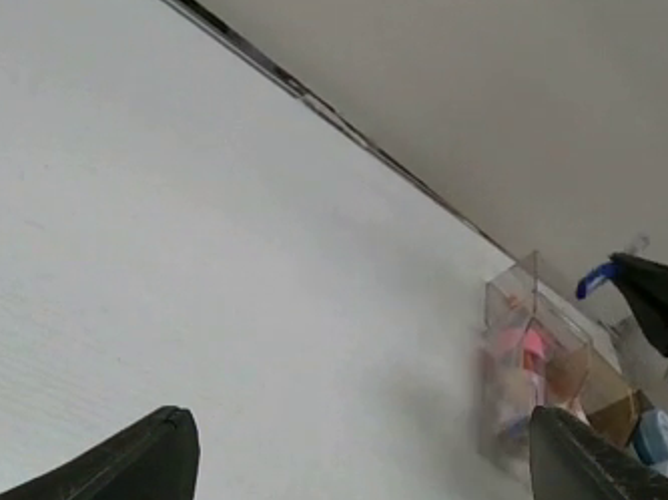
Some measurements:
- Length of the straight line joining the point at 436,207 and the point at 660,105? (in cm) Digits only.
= 24.4
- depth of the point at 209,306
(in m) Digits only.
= 0.471
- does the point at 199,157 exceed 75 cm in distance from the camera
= No.
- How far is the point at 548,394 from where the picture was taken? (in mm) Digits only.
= 704
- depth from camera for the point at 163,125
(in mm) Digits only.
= 541
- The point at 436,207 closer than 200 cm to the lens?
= Yes.
